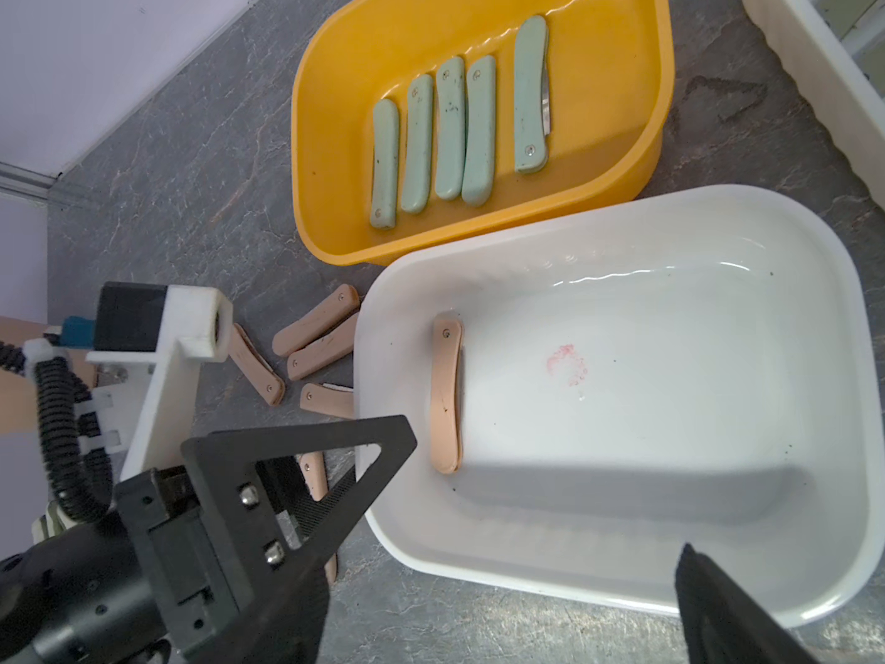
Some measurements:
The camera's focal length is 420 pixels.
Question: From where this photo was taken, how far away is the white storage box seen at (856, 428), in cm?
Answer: About 15.9 cm

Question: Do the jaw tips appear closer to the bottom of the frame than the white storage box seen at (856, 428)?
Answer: Yes

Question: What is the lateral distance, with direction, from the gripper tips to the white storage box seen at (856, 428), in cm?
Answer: Right by 13.5 cm

